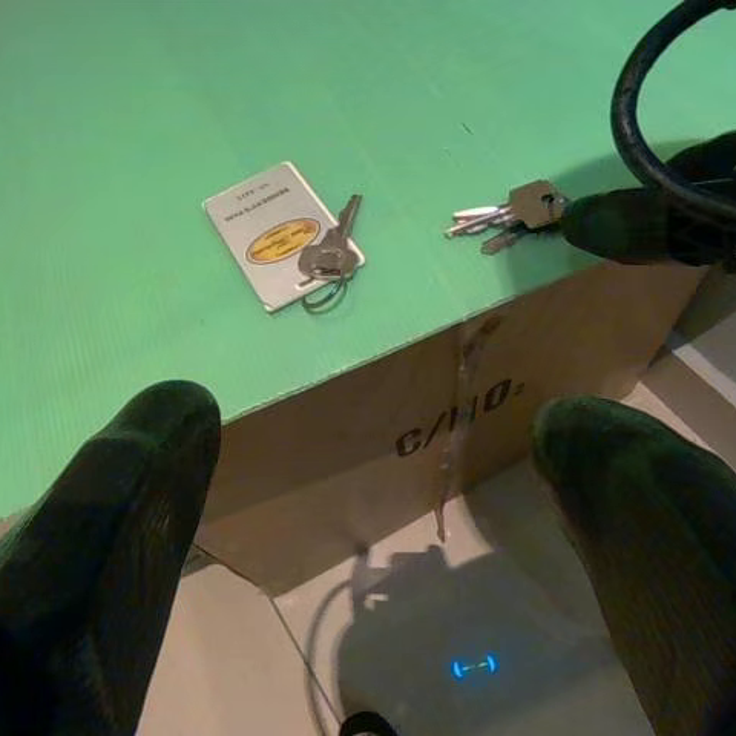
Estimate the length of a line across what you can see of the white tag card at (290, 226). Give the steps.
Physical size ≈ 4.6 cm
Opposite edges: (237, 259), (324, 206)
Size in pixels = √((324 - 237)² + (259 - 206)²) = 102 px
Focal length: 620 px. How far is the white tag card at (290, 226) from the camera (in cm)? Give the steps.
Distance = focal length × physical size / size in pixels = 620 × 4.6 / 102 = 28.0 cm
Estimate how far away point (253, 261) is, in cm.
26.7
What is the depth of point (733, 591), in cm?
5.9
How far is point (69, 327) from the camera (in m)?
0.267
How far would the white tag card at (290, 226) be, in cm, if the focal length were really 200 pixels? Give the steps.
Distance = focal length × physical size / size in pixels = 200 × 4.6 / 102 = 9.0 cm
